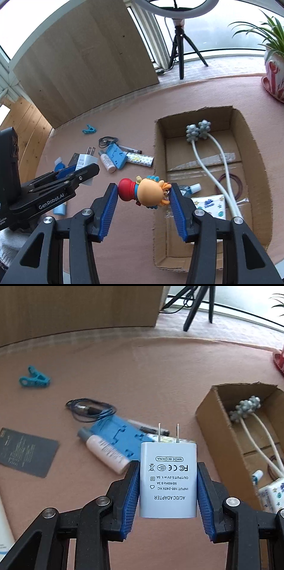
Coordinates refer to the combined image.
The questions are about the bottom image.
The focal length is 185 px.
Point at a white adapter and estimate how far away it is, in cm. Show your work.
Pixel: (168, 480)
Edge pixels: (140, 471), (196, 471)
Span in the image = 196 − 140 = 56 px
Real span ≈ 3.3 cm
Distance = focal length × real span / span in the image = 185 × 3.3 / 56 = 10.9 cm
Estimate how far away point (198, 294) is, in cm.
37.9
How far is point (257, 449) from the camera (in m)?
0.257
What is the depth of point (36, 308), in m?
0.241
